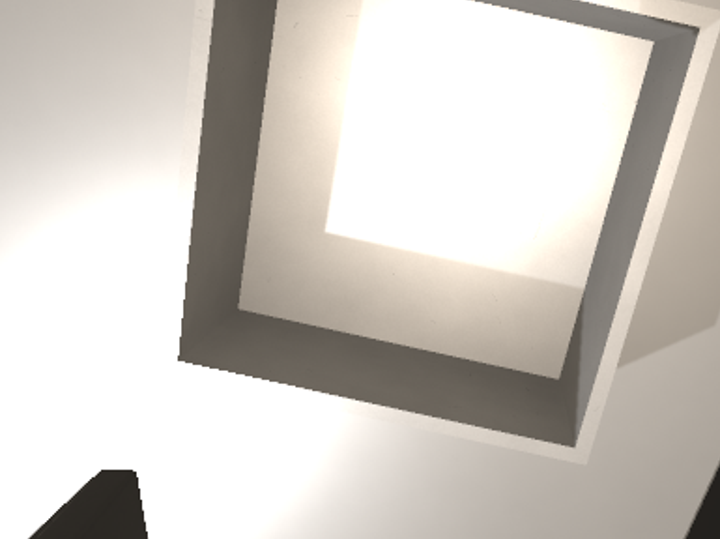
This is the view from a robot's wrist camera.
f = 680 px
- Say how far the bin located at (419, 178) is from pixel (204, 64).
Options: 9.0 cm | 21.0 cm | 32.0 cm | 13.8 cm
- 9.0 cm
- Determine the distance from pixel (60, 470) to pixel (90, 431).
Options: 2.7 cm | 5.2 cm
- 2.7 cm
- Verify: pixel (90, 431) has smaller depth from the camera than pixel (494, 36).
Options: Yes | No
- No
- Can you tell how far pixel (582, 262) is from the camera?
Options: 49.8 cm | 26.1 cm
- 26.1 cm
- depth of the bin located at (419, 178)
Options: 64.1 cm | 41.2 cm | 26.5 cm | 17.0 cm
- 26.5 cm
- Pixel (60, 470) is how far from the camera?
Options: 33.3 cm | 53.3 cm
- 33.3 cm
- Can you see whether pixel (320, 513) or pixel (328, 133) is farther from the camera?
Options: pixel (320, 513) | pixel (328, 133)
- pixel (320, 513)
- Please compute the straight-line distance between pixel (582, 262) and pixel (328, 133).
Options: 6.4 cm | 11.1 cm | 19.2 cm
- 11.1 cm
